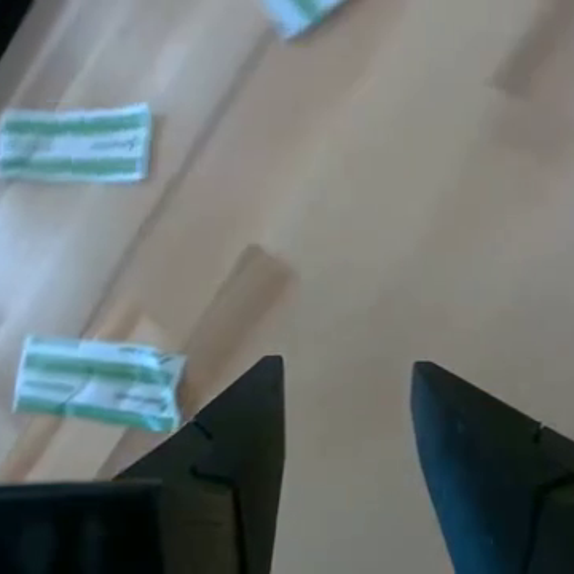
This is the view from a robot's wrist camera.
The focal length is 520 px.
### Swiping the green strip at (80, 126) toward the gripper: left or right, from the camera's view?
Right.

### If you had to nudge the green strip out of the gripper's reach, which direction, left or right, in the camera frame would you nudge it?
Left.

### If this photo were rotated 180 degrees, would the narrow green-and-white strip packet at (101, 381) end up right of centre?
Yes.

